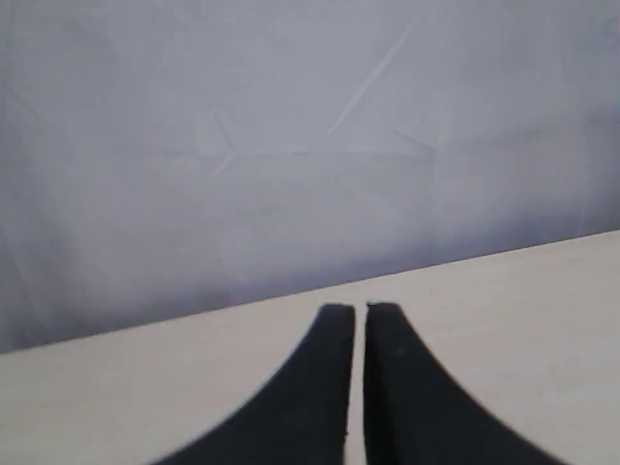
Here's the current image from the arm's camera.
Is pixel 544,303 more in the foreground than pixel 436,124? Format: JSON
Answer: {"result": true}
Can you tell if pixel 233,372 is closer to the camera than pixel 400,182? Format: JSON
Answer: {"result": true}
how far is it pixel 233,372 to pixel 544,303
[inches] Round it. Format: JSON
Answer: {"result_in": 12}
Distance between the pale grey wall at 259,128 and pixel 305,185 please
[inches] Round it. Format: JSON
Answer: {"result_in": 3}
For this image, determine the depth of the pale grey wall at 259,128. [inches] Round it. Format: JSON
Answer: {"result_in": 27}
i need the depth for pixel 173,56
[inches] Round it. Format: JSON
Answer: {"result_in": 26}
